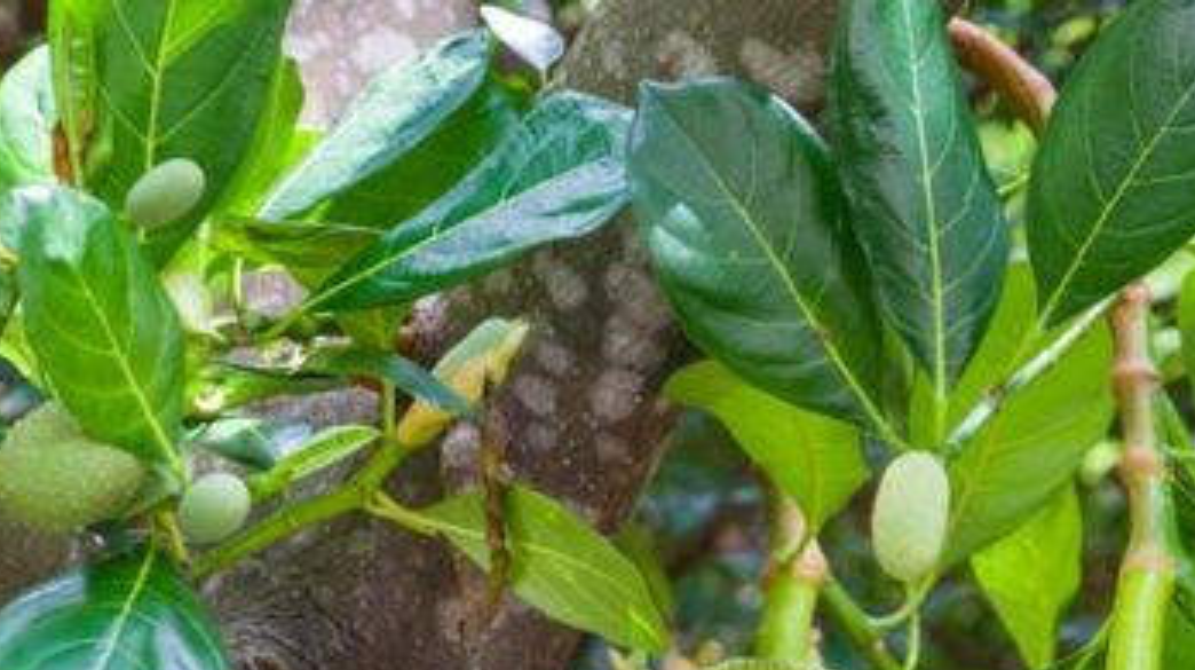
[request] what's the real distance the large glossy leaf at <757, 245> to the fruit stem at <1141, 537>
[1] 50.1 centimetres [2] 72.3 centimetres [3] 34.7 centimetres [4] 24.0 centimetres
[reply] 4
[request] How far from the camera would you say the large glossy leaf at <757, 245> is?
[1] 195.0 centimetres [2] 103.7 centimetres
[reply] 1
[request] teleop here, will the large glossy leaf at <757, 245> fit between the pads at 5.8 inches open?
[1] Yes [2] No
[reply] 1
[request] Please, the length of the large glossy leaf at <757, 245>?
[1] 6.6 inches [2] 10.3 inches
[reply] 1
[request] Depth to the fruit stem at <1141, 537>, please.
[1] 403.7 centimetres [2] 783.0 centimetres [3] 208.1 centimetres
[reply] 3
